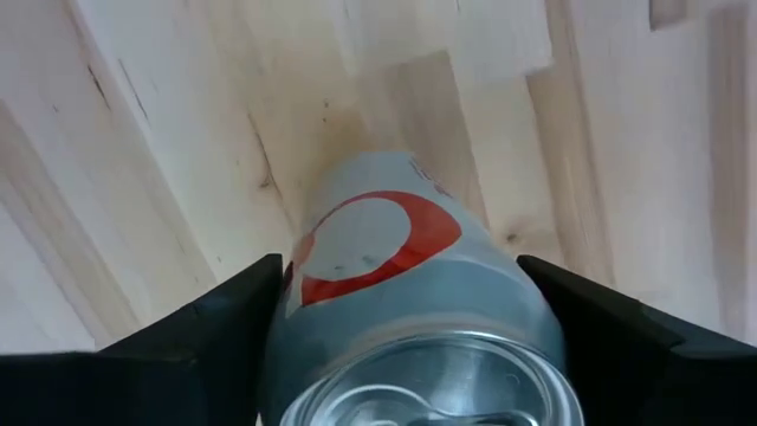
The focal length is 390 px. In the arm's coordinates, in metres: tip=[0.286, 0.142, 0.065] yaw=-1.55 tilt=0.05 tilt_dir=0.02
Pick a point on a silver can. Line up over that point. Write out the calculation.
Silver can: pixel (408, 297)
Where the gripper would land: (413, 275)
Error right in the picture: about -0.005 m
Error up in the picture: about 0.015 m, ignoring height (the point only appears below the landing spot because of the viewpoint)
Picture right, in the arm's axes = (cos(yaw), sin(yaw)) = (cos(-1.55), sin(-1.55)) = (0.021, -1.000)
Picture up, in the arm's axes = (-sin(yaw), cos(yaw)) = (1.000, 0.021)
Move = error right * picture right + error up * picture up = -0.005 * (0.021, -1.000) + 0.015 * (1.000, 0.021) = (0.015, 0.005) m
Target = tip + move = (0.286, 0.142) + (0.015, 0.005) = (0.301, 0.147) m
Length of the move = sqrt(0.015^2 + 0.005^2) = 0.016 m
Lined up already (within 0.02 m)? 0.016 < 0.02, so yes
